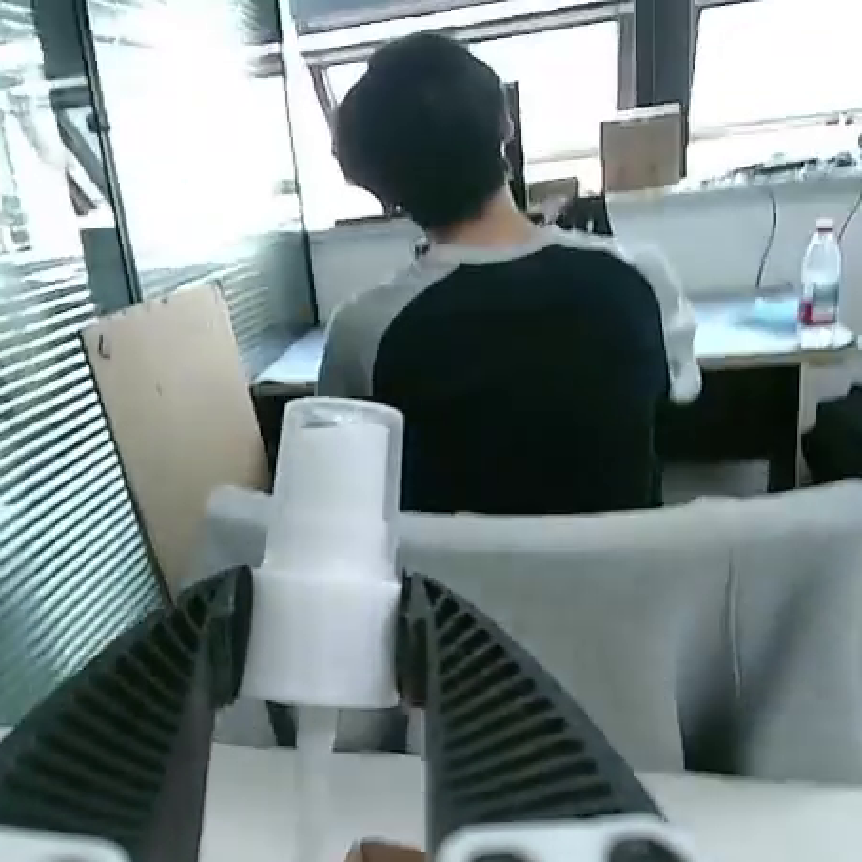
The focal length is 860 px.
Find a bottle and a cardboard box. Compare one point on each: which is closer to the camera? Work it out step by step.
Bottle: at (826, 276), depth: about 160.8 cm
Cardboard box: at (644, 137), depth: about 220.0 cm
Depths: 160.8 < 220.0
Closer to the camera: bottle
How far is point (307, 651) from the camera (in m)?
0.13
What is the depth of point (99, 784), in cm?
8.6
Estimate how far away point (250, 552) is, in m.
0.65
